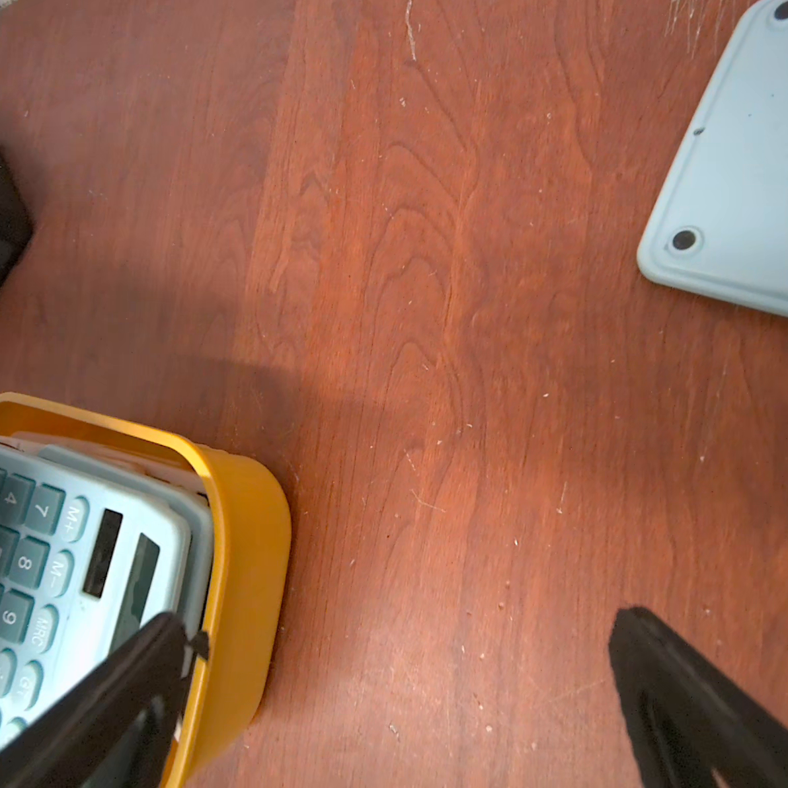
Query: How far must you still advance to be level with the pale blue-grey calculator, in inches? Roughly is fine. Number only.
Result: 3
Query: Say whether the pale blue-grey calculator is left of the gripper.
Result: yes
